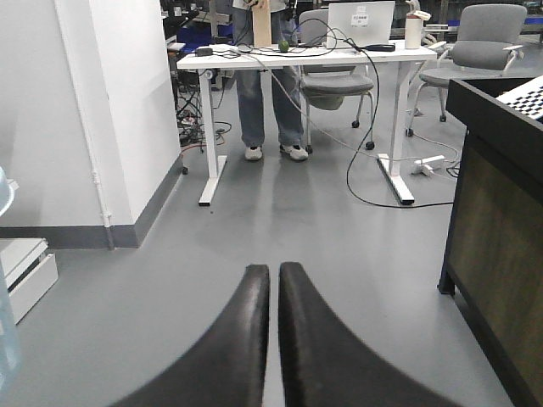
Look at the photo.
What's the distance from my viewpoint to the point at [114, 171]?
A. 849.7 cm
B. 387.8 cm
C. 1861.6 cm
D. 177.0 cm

D

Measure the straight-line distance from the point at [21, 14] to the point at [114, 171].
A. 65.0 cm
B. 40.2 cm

A

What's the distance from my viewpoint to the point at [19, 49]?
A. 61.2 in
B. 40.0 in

A

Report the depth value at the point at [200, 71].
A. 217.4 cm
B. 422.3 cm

A

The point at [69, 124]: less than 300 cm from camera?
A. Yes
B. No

A

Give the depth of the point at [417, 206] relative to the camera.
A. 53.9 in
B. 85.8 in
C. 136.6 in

B

